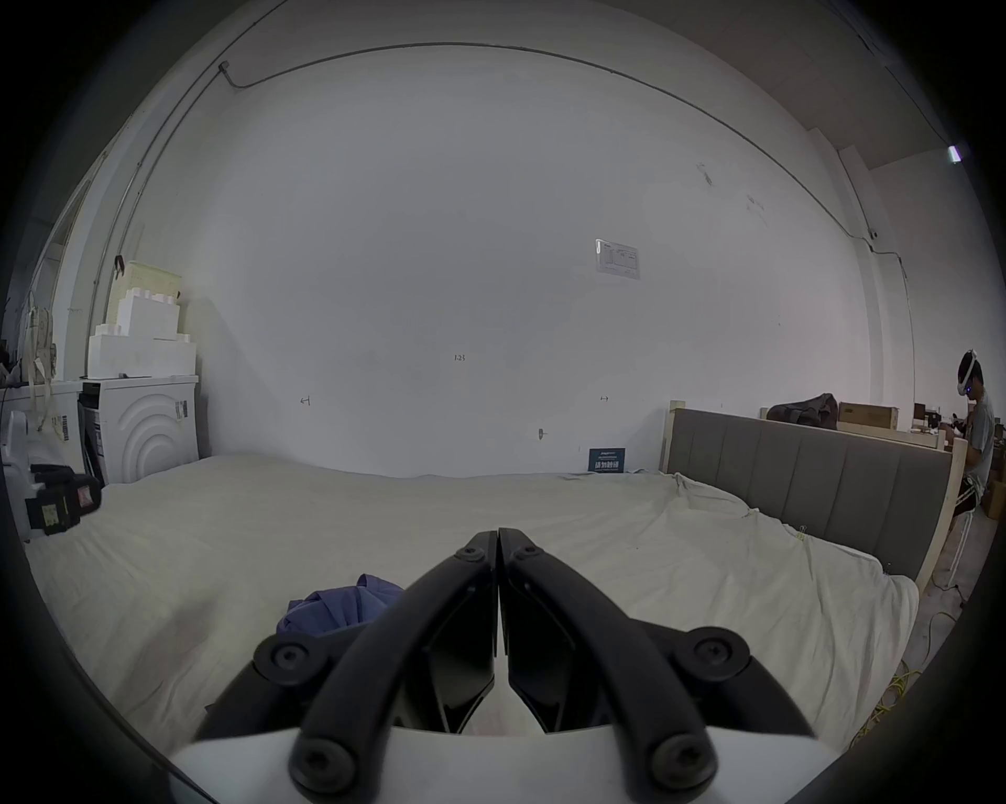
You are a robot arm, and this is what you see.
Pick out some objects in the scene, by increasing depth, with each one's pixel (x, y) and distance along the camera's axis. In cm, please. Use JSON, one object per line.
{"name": "blue cloth", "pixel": [322, 612], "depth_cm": 25.6}
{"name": "white paper sign", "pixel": [619, 259], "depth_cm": 119.6}
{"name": "dark blue box", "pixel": [600, 460], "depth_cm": 124.8}

